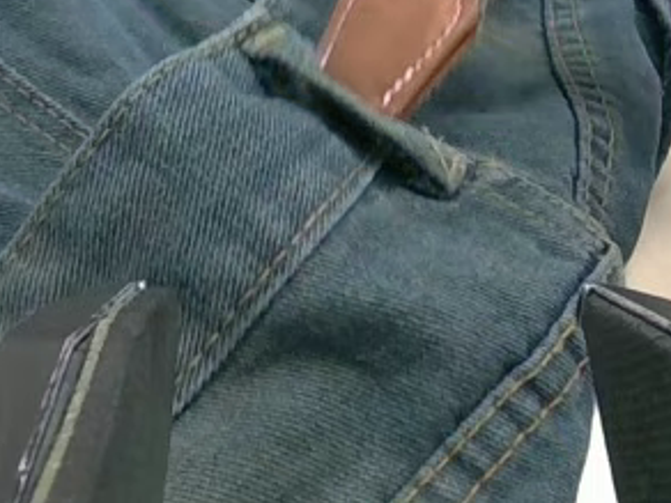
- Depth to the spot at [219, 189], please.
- 17.2 centimeters.
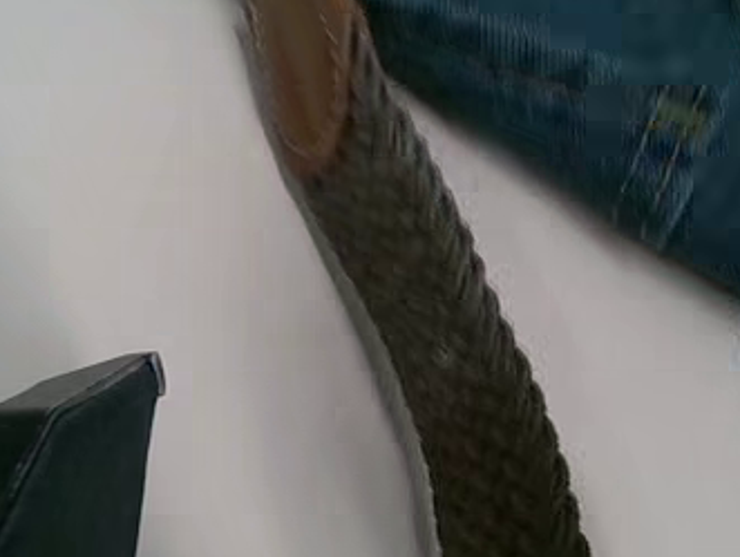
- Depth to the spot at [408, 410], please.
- 13.9 centimeters.
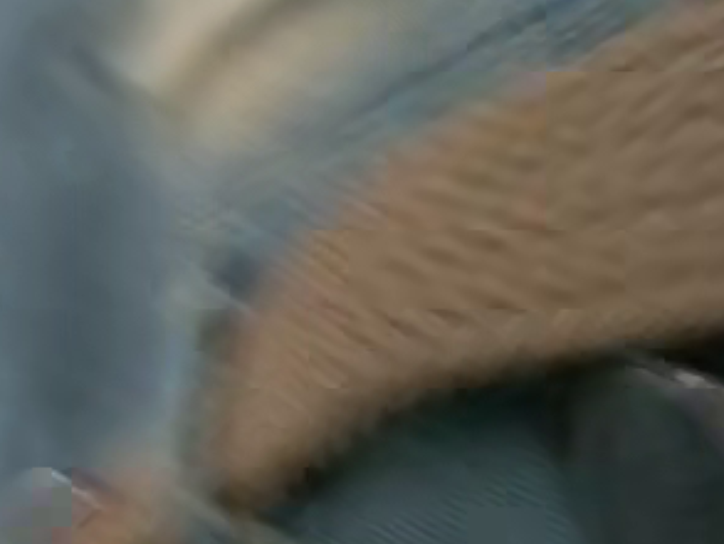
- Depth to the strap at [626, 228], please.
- 9.2 centimeters.
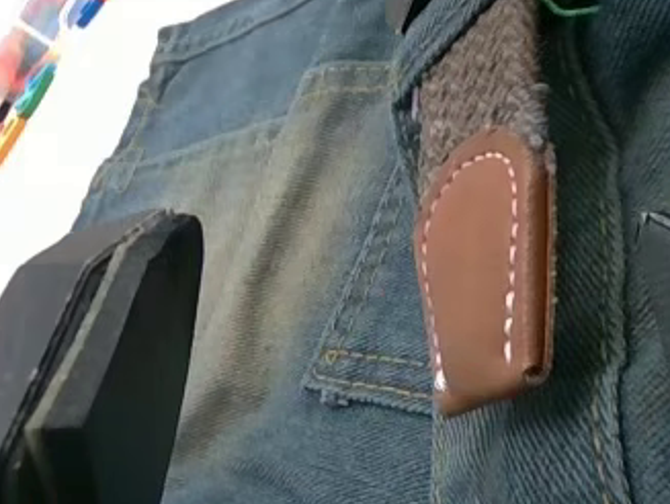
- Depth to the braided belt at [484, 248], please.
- 11.4 centimeters.
